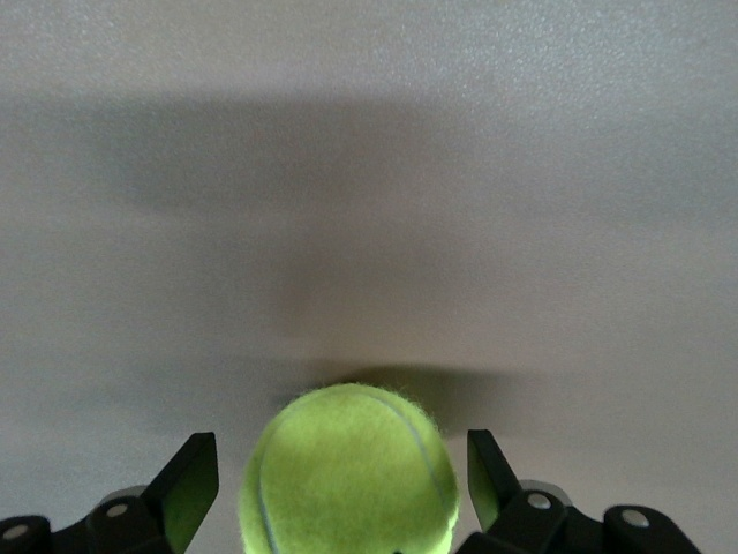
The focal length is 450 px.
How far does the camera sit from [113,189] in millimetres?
140

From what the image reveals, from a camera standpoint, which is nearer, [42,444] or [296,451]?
[296,451]

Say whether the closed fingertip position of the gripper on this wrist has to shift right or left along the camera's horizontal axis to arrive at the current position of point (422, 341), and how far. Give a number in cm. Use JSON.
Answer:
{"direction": "right", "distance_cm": 2.8}

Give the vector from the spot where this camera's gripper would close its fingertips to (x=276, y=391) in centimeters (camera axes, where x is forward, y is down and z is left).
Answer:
(0.1, -1.8, 2.4)

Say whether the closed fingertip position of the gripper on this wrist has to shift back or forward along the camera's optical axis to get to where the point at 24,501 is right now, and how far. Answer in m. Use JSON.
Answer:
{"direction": "forward", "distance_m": 0.026}

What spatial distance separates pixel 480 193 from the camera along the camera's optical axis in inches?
5.36

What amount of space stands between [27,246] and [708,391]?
0.793 feet

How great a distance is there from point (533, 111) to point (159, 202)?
117mm

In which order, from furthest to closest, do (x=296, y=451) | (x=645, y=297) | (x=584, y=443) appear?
1. (x=584, y=443)
2. (x=645, y=297)
3. (x=296, y=451)

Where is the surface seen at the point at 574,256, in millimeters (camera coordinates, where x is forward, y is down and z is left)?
(142, -7, -65)

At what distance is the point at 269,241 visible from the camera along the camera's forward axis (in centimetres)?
14.4

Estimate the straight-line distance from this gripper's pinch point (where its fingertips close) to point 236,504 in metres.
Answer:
0.061

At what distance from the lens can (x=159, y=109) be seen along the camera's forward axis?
0.131 metres

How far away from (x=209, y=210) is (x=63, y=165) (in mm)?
47

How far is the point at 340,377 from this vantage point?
16.1 centimetres

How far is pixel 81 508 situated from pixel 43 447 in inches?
1.30

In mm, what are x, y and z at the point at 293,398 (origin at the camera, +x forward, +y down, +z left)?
(165, 44, 29)

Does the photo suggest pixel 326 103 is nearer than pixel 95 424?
Yes

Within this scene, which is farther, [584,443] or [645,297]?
[584,443]

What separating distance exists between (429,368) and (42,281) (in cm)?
13.8

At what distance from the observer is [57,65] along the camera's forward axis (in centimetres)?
12.8

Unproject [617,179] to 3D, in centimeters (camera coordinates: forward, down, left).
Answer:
(13.3, -3.0, -7.4)

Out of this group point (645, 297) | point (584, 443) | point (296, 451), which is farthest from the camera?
point (584, 443)

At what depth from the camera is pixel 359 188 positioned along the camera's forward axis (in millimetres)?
137

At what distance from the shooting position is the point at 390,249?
0.471 feet

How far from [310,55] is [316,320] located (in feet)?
0.269

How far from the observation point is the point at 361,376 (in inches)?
6.31
